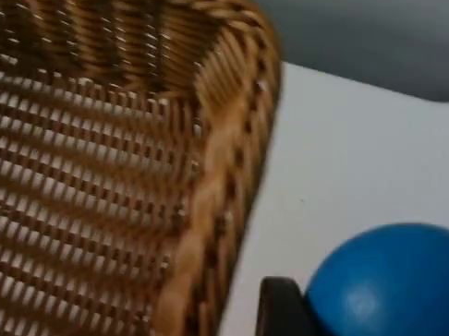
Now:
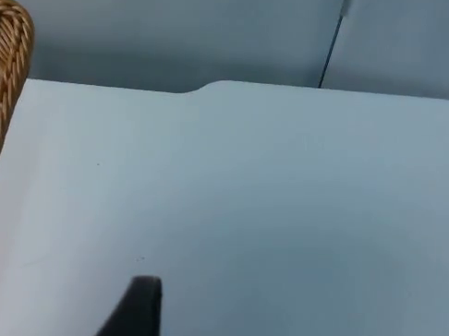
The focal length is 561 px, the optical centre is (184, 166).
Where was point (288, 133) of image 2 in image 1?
out of view
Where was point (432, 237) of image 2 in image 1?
out of view
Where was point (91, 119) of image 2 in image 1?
[296, 122]
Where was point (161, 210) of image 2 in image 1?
hidden
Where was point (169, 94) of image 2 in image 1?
[416, 100]
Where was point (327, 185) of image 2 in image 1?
out of view
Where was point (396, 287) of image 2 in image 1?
out of view
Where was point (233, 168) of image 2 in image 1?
out of view
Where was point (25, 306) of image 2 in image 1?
out of view
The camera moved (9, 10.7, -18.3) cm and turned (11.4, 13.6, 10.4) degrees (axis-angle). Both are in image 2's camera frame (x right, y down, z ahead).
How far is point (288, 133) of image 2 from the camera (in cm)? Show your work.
Match in image 1: out of view, so can't triangulate
Estimated depth ≈ 65.3 cm
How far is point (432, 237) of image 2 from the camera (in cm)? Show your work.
Match in image 1: out of view, so can't triangulate
Estimated depth ≈ 57.4 cm
